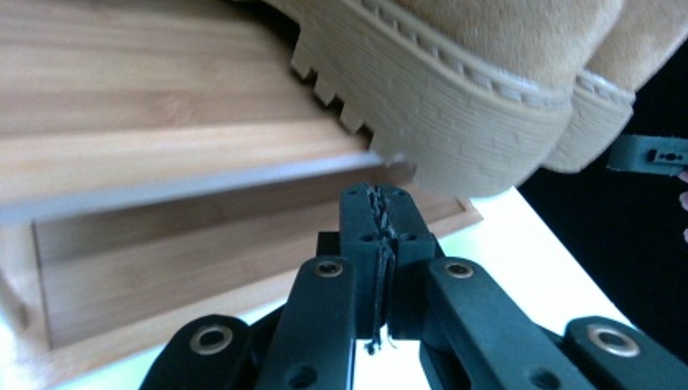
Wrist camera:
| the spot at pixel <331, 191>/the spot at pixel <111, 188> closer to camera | The spot at pixel <111, 188> |
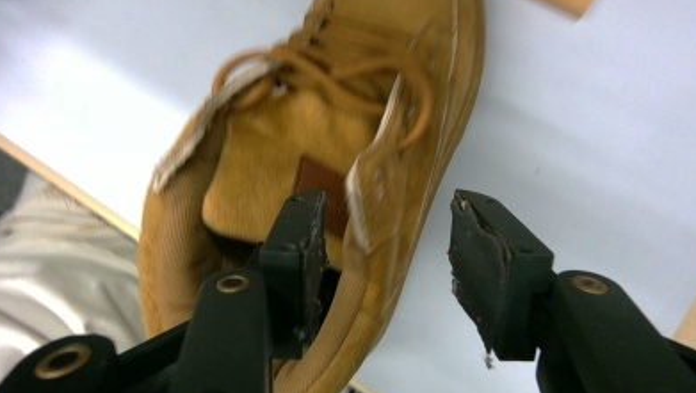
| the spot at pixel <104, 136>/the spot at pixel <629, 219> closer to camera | The spot at pixel <629, 219> |
